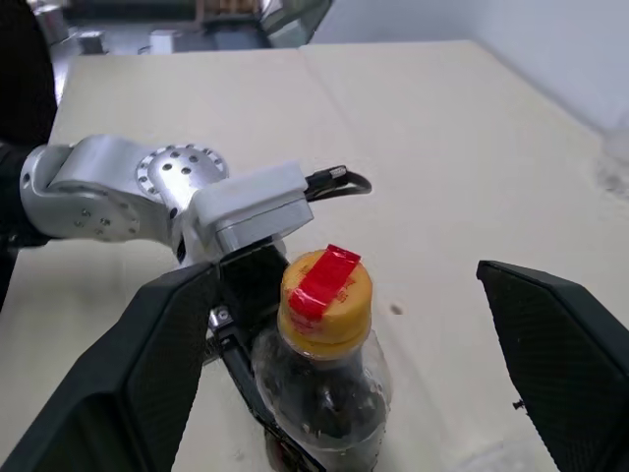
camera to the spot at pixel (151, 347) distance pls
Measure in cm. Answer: 6.5 centimeters
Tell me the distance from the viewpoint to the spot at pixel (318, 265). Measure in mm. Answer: 111 millimeters
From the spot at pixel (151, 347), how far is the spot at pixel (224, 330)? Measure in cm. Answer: 12.8 centimeters
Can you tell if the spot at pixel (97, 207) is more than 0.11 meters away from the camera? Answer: yes
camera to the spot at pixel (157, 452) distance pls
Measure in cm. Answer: 6.6 centimeters
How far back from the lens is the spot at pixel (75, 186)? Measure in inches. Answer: 9.1 inches
